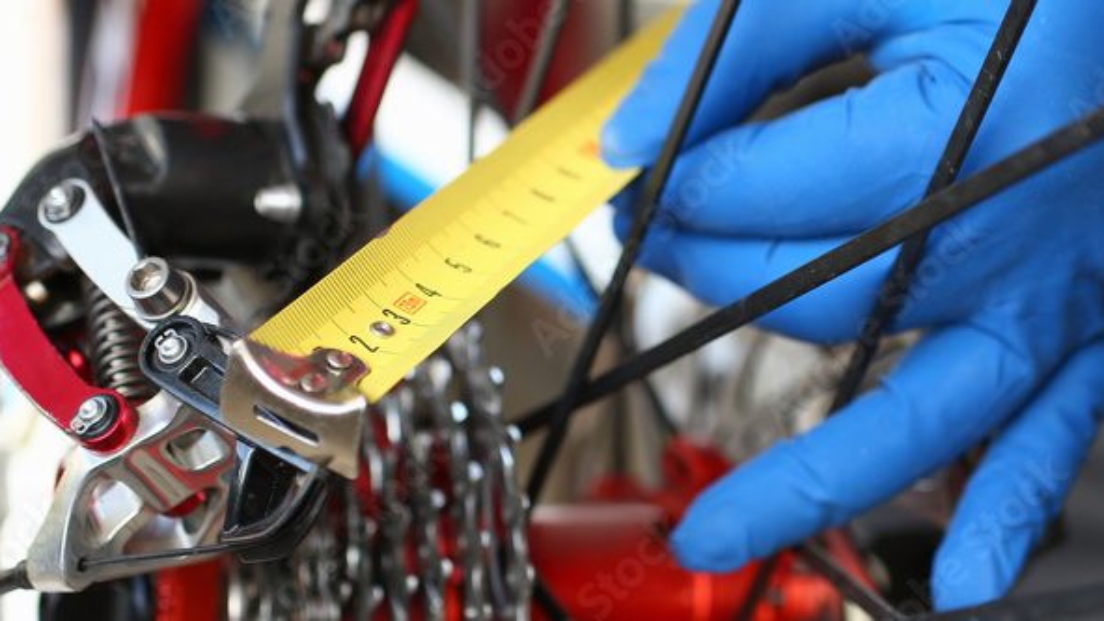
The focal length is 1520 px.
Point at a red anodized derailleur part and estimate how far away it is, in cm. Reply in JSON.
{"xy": [40, 353], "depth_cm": 31.5}
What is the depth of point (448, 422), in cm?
35.8
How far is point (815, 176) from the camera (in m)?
0.362
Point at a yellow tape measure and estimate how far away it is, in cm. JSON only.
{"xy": [467, 232], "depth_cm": 34.0}
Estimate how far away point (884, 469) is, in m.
0.391
